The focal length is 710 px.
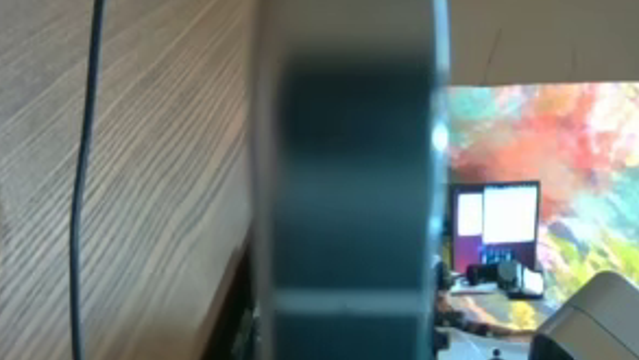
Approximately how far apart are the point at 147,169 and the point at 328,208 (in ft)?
1.259

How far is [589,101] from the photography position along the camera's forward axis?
230.6 cm

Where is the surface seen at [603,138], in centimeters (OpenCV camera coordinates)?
(96.0, -14.0, 235.3)

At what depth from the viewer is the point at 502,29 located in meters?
0.916

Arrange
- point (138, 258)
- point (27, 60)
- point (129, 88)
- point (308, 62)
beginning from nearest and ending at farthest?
point (308, 62), point (27, 60), point (129, 88), point (138, 258)

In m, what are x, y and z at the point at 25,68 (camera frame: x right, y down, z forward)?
(-0.123, -0.047, 0.298)

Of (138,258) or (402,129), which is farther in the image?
(138,258)

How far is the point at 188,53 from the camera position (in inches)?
18.79

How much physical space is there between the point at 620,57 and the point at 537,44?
0.361 feet

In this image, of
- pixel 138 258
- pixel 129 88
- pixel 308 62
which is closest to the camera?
pixel 308 62

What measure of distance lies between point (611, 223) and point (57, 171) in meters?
2.462

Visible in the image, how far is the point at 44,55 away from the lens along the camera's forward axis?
312 millimetres

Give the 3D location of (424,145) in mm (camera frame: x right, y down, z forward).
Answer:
(7, -3, 50)

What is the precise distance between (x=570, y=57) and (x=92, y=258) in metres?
0.743

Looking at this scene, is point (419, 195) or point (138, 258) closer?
point (419, 195)

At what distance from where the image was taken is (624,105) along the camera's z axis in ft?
7.516

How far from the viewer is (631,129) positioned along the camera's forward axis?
2.324m

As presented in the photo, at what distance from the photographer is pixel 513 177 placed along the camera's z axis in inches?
97.77

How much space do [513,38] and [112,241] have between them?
68.6 cm

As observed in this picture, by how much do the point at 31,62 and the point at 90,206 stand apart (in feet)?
0.283

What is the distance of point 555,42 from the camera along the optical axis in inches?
35.96

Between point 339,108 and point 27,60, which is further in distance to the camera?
point 27,60

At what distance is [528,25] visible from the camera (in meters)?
0.906
